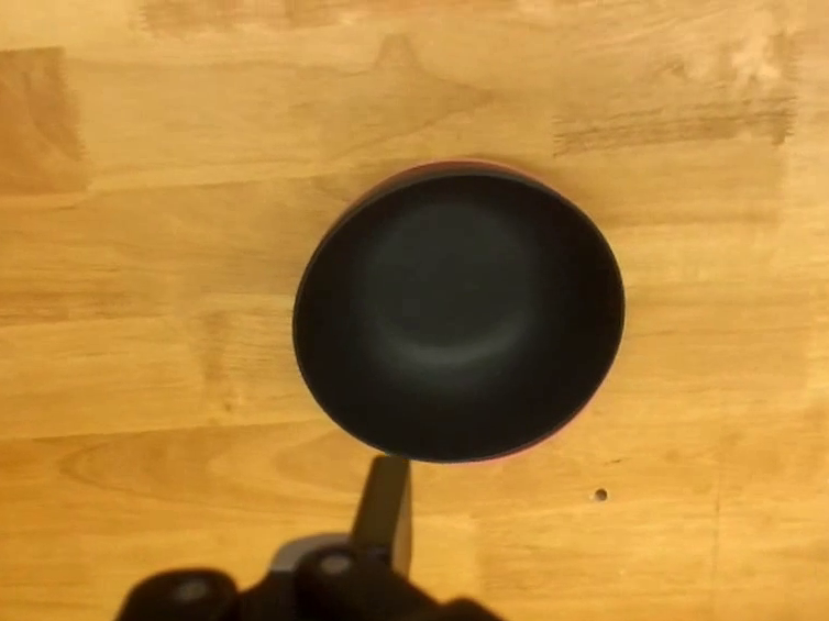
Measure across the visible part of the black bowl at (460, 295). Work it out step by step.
Real size: about 17.4 cm
Opposite edges: (319, 246), (597, 385)
Size in pixels = sqrt((597 - 319)^2 + (385 - 246)^2) = 311 px
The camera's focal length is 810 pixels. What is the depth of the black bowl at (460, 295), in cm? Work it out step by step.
Depth = focal length * real size / size in pixels = 810 * 17.4 / 311 = 45.3 cm
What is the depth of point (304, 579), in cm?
11.1
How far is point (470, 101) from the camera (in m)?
0.46
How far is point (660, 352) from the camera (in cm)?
51.7
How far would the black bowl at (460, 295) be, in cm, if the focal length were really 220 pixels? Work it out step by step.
Depth = focal length * real size / size in pixels = 220 * 17.4 / 311 = 12.3 cm
